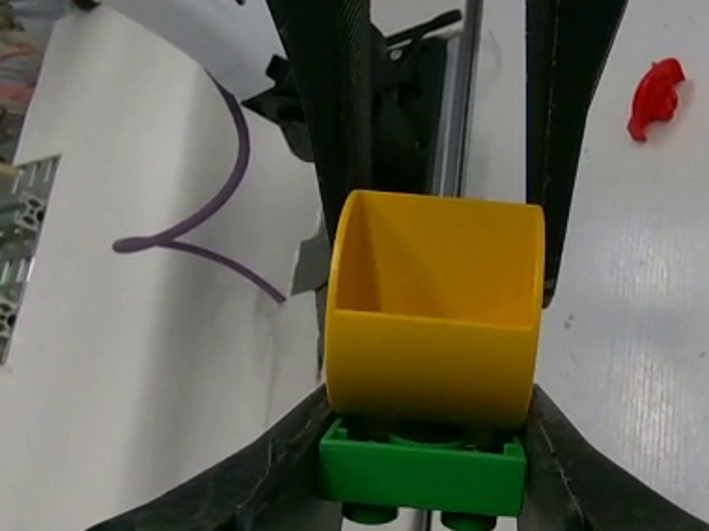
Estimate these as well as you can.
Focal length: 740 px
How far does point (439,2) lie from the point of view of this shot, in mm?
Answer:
About 604 mm.
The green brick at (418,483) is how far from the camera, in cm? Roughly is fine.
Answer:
Depth: 11 cm.
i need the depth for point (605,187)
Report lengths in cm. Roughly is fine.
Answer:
Approximately 46 cm.
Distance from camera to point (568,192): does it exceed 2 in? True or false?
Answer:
true
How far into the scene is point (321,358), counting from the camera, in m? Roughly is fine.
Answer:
It's roughly 0.55 m from the lens.
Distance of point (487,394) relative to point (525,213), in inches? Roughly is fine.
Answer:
That's roughly 1 in.
